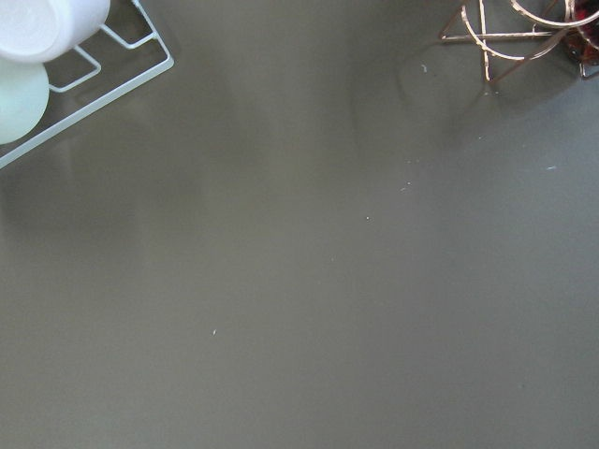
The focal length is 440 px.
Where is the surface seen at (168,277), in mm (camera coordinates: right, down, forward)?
(-118, 45, 392)

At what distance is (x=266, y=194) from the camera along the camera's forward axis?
1.290 ft

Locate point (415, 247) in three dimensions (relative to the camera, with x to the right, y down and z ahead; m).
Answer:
(0.103, 0.018, 0.391)

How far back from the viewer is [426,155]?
15.51 inches

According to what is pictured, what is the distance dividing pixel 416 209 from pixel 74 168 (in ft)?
1.02

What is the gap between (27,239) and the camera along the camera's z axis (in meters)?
0.39

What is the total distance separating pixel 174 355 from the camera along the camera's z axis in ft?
1.28

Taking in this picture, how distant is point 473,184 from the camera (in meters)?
0.39

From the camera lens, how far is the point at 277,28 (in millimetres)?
396

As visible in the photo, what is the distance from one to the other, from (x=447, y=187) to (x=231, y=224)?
0.20m

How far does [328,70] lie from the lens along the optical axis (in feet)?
1.30

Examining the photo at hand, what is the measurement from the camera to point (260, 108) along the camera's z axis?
0.40m

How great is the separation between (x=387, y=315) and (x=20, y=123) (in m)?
0.34

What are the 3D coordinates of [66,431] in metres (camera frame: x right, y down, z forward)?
(-0.209, 0.184, 0.389)

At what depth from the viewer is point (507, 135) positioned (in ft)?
1.29

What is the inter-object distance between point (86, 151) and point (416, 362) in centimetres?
35.2

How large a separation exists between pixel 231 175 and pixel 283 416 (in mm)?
221
